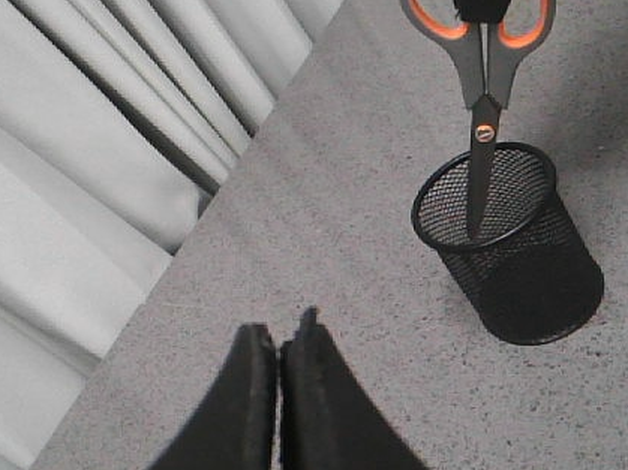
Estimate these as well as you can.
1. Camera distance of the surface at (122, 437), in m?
0.626 meters
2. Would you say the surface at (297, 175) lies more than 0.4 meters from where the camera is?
Yep
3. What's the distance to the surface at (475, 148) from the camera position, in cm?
42.6 centimeters
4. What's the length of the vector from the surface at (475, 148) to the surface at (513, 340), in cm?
13.0 centimeters
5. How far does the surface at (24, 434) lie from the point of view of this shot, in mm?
663 millimeters
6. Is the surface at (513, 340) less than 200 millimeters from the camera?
Nope
